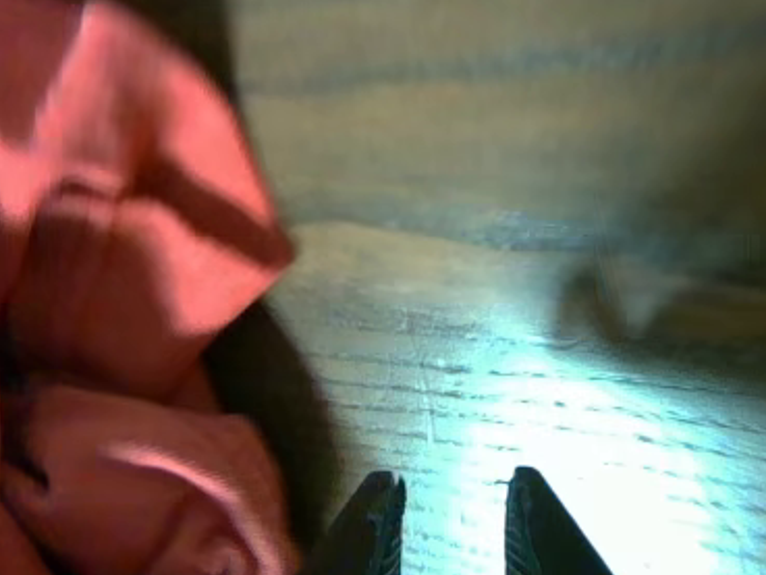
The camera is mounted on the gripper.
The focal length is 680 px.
Query: The orange cloth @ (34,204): does the gripper go up or down in its camera picture to point straight at it?
Result: up
Query: teleop check: sideways distance from claw to the orange cloth (millimeters)?
Result: left: 86
Query: how far ahead along the gripper direction is the orange cloth
(Unit: millimeters)
Result: 57
